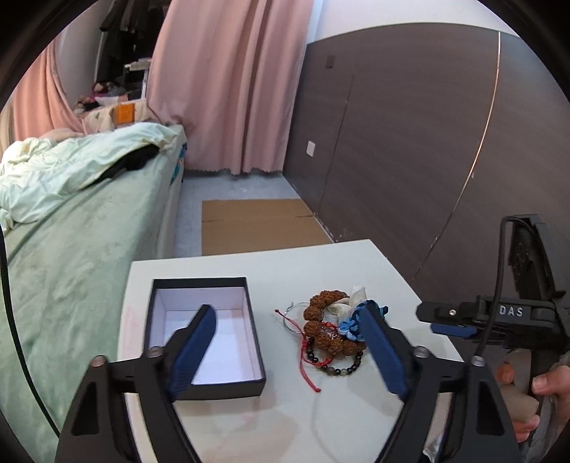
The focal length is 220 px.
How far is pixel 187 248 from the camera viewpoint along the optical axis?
0.953m

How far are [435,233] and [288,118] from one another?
1339 millimetres

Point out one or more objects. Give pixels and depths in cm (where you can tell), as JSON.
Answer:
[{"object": "open black box", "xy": [230, 341], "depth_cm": 22.6}, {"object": "bed", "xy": [71, 249]}, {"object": "red string", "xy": [300, 364]}, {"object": "white desk", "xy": [373, 266], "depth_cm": 36.7}]

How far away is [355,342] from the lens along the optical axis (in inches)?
8.88

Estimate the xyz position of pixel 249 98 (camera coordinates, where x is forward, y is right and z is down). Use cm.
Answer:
(125.3, -25.5, -103.5)

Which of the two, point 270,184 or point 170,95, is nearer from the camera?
point 170,95

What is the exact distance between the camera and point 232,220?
1.184 metres

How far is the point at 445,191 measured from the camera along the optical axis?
1.775 feet

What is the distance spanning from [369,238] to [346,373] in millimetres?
783

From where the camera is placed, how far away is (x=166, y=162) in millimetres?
690

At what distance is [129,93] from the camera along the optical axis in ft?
3.812

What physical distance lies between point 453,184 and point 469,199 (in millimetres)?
74

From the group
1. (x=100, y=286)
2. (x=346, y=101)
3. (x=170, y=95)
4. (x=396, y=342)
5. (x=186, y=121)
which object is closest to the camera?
(x=396, y=342)

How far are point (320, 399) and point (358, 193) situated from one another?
91.8 cm

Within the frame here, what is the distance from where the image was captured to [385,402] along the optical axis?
0.612ft

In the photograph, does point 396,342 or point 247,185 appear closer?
point 396,342

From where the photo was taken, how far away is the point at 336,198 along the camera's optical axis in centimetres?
112.1

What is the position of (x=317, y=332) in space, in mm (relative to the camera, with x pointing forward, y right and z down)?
(225, 34, 92)
